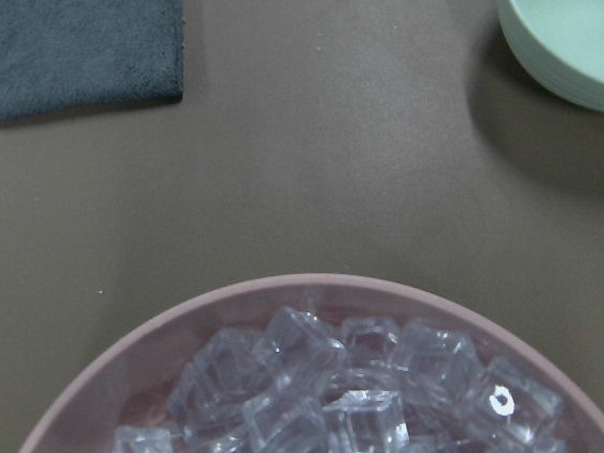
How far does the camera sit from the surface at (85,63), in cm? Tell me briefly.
The surface at (85,63) is at a depth of 28.3 centimeters.
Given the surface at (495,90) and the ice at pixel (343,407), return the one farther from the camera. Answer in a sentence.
Between the surface at (495,90) and the ice at pixel (343,407), the greater distance from the camera belongs to the surface at (495,90).
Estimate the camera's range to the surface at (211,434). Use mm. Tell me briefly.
The surface at (211,434) is at a depth of 178 millimeters.
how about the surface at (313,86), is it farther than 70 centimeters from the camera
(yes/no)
No.
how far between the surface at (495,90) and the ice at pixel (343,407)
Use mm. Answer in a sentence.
The straight-line distance between the surface at (495,90) and the ice at pixel (343,407) is 193 millimeters.
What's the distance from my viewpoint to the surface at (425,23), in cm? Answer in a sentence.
The surface at (425,23) appears at a camera distance of 28.4 centimeters.
